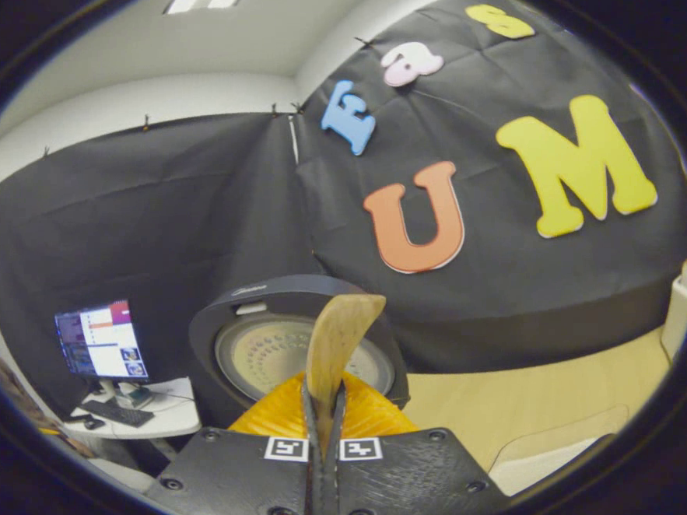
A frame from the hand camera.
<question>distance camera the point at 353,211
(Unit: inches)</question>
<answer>The point at 353,211 sits about 37.0 inches away.</answer>
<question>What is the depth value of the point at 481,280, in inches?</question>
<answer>The point at 481,280 sits about 23.0 inches away.</answer>
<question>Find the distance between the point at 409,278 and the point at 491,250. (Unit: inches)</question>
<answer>My estimate is 10.9 inches.</answer>
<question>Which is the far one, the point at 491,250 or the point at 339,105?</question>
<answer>The point at 339,105 is the farther one.</answer>
